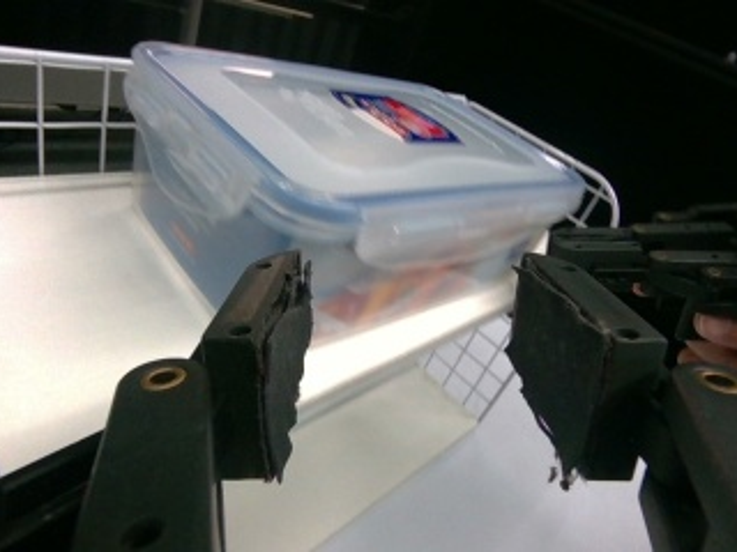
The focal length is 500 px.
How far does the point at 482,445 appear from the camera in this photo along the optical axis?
0.457m

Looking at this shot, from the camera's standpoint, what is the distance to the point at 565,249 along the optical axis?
238mm

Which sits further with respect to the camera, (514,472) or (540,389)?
(514,472)

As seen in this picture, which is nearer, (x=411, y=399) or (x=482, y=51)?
(x=411, y=399)

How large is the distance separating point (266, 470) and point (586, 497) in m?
0.462

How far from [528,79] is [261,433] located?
1232 mm

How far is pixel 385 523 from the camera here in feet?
1.189

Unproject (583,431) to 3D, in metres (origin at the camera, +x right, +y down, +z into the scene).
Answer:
(0.033, 0.024, 0.078)

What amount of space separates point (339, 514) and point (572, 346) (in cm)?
30.7

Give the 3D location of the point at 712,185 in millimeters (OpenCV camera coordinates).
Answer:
(649, -172, 942)

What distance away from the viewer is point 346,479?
0.364 m

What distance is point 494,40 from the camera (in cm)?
118.3

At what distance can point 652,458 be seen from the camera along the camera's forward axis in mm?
72

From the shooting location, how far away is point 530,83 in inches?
45.08

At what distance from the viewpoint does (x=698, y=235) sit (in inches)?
9.83

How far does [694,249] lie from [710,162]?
0.858 m
